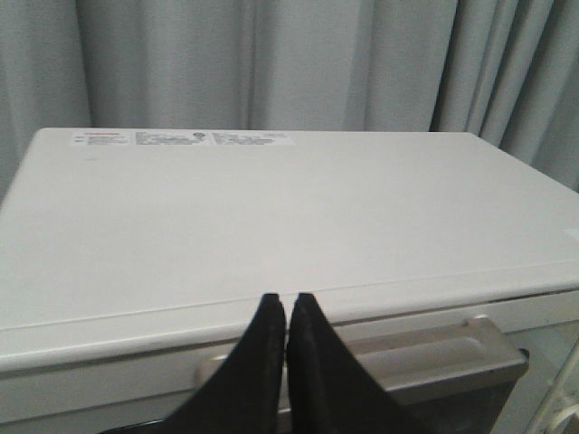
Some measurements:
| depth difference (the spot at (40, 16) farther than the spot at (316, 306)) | 9.4 in |
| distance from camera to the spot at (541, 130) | 23.2 in |
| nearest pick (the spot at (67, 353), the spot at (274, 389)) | the spot at (274, 389) |
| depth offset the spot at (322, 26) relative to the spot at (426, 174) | 4.0 in |
